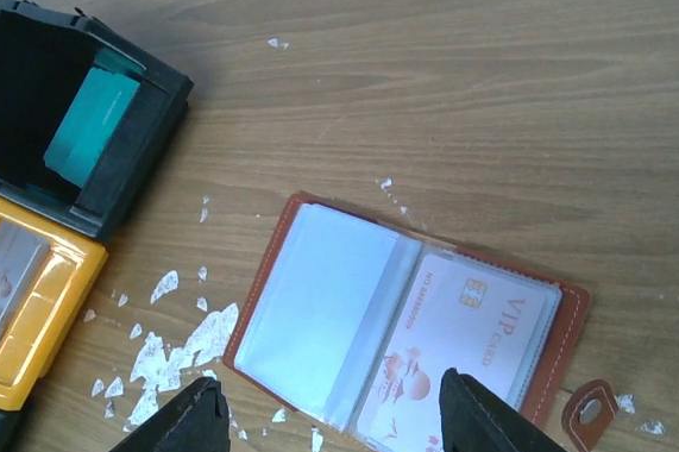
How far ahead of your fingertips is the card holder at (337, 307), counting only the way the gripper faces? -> 11.7 cm
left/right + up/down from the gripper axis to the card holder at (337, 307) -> 0.2 cm right, 5.6 cm down
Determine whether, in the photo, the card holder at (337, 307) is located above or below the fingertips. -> above
